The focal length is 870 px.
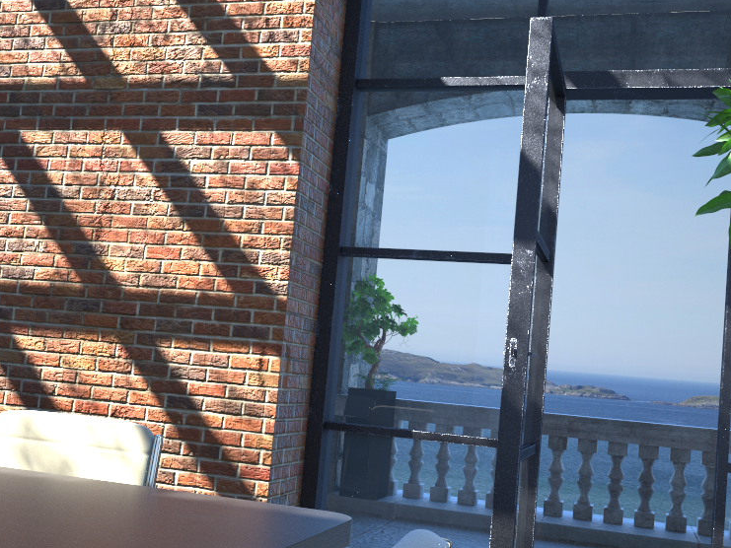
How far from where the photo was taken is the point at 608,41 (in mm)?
3993

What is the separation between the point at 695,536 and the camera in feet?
21.4

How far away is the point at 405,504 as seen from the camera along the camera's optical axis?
3.96 m

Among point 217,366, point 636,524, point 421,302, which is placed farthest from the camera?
point 636,524

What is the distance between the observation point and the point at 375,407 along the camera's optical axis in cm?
406

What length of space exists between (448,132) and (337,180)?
568 mm

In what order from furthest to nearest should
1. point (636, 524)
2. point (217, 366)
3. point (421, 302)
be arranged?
point (636, 524), point (421, 302), point (217, 366)

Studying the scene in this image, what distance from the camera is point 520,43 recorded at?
4109 millimetres

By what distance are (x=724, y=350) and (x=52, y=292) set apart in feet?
9.86

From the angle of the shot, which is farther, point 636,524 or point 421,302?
point 636,524

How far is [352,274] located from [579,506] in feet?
12.3

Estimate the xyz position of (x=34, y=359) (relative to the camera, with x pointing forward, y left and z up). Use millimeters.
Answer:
(4073, 1547, -399)

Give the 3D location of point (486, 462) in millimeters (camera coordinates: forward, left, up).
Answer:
(3880, -544, -847)

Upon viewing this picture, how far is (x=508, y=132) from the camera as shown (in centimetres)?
407

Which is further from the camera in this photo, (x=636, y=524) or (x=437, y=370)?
(x=636, y=524)

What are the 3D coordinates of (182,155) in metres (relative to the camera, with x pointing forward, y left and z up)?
(3.99, 0.83, 0.54)

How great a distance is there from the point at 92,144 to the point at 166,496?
2.71 metres

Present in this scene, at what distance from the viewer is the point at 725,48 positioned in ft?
12.6

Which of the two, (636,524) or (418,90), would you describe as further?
(636,524)

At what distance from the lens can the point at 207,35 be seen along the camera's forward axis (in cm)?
404

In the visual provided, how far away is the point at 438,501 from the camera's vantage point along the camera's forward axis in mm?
3915

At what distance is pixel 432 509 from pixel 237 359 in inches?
44.0

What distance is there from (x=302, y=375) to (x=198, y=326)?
516mm
